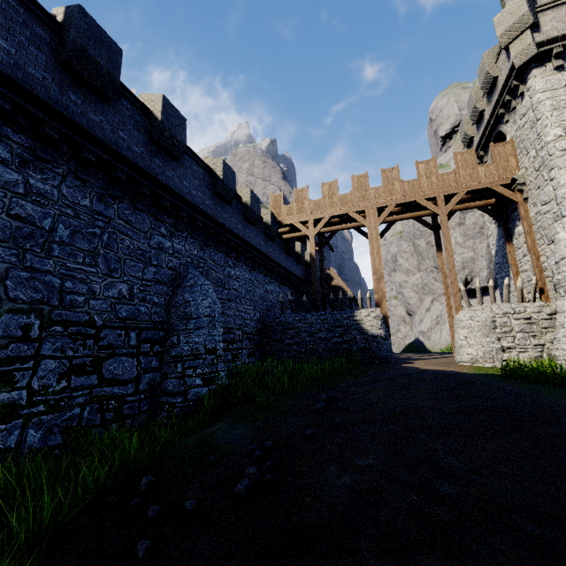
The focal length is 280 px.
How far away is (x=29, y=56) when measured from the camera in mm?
6758

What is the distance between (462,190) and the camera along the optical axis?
16562 millimetres

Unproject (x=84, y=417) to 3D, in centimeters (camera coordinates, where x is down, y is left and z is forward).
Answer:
(360, 530, 755)

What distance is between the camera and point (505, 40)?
557 inches

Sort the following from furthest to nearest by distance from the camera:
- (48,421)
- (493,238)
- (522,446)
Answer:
(493,238) > (48,421) > (522,446)

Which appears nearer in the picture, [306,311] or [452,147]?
[306,311]

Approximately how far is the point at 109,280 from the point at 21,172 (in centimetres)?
333

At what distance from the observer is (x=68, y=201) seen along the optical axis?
25.4 ft

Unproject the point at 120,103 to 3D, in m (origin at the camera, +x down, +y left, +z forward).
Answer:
(-5.80, 5.23, 9.12)

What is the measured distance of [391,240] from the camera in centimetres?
7206

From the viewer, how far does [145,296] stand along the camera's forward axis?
9.88m

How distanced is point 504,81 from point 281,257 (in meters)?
16.4

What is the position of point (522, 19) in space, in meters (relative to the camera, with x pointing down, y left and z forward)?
(-12.55, -11.37, 13.45)

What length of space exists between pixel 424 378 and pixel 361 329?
579cm

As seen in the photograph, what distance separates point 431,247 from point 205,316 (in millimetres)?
46025

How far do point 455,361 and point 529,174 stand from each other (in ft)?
35.0

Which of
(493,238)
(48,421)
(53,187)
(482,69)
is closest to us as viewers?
(48,421)

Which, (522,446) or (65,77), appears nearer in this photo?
(522,446)

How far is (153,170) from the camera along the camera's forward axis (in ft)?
33.4

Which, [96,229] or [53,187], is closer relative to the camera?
[53,187]

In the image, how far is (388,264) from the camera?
7612 centimetres

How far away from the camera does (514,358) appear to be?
12.7 meters

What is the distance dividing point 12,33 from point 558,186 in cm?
1949
